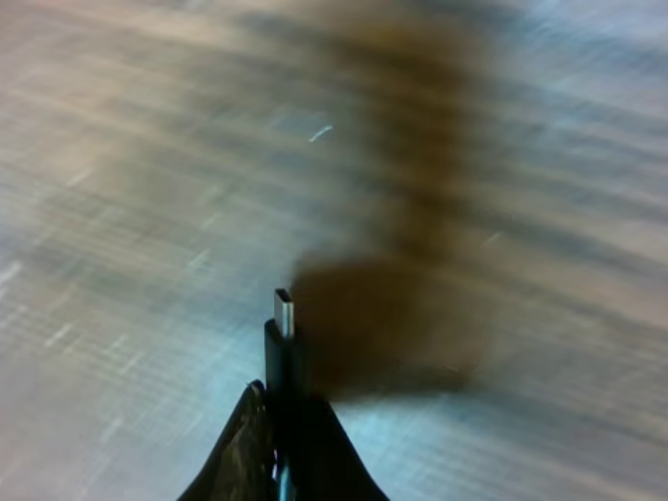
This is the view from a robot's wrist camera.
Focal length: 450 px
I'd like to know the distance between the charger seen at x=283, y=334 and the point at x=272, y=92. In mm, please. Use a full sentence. In the real scene, the charger seen at x=283, y=334 and the point at x=272, y=92 are separated by 49mm, point to point.
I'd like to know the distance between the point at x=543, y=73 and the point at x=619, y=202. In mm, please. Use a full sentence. In the real scene, the point at x=543, y=73 and the point at x=619, y=202 are separated by 26mm, point to point.
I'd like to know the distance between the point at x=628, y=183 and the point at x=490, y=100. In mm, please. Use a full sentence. In the real scene, the point at x=628, y=183 and the point at x=490, y=100 are separated by 27mm, point to point.
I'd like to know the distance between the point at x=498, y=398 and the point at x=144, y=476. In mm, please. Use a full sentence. In the real scene, the point at x=498, y=398 and the point at x=144, y=476 are separated by 99mm, point to point.
